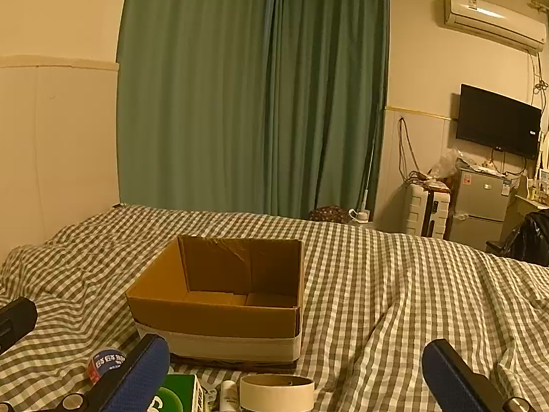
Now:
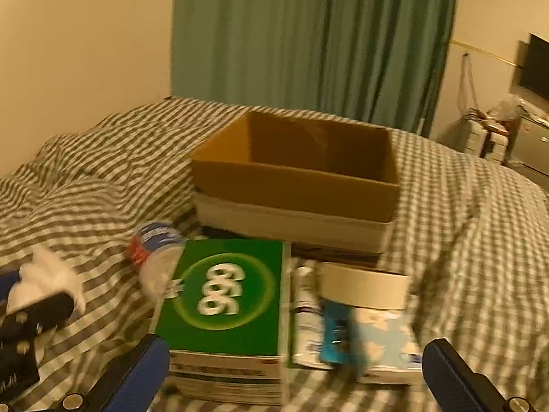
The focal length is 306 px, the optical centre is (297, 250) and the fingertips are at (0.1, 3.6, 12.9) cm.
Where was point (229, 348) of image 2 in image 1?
out of view
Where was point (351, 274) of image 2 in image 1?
[259, 390]
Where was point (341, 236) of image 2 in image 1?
[258, 352]
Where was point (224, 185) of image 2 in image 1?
[157, 319]
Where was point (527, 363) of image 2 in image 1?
out of view
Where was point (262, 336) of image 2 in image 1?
out of view
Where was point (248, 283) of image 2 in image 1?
[166, 411]
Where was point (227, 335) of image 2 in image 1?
out of view
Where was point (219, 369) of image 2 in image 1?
out of view
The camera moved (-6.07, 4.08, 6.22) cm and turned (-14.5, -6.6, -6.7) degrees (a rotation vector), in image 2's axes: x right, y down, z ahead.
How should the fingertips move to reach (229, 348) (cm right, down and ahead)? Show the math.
Match in image 1: out of view, so can't triangulate
Estimated depth: about 14.5 cm
Right of the camera: about -3.4 cm
Down from the camera: about 4.9 cm
From the fingertips = (right, down, depth) - fingertips = (-3.4, 4.9, 14.5) - (0.1, 3.6, 12.9) = (-3.5, 1.3, 1.6) cm
Is that point where the fingertips would close? maybe
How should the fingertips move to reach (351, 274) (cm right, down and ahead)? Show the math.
Match in image 1: (259, 390)
Lens distortion: too large to triangulate
Estimated depth: about 25.1 cm
Right of the camera = (x - centre x) * depth / focal length = (351 - 297) * 25.1 / 306 = 4.4 cm
Down from the camera = (y - centre y) * depth / focal length = (274 - 250) * 25.1 / 306 = 2.0 cm
From the fingertips = (right, down, depth) - fingertips = (4.4, 2.0, 25.1) - (0.1, 3.6, 12.9) = (4.3, -1.6, 12.2) cm
Is that point where the fingertips would close? no
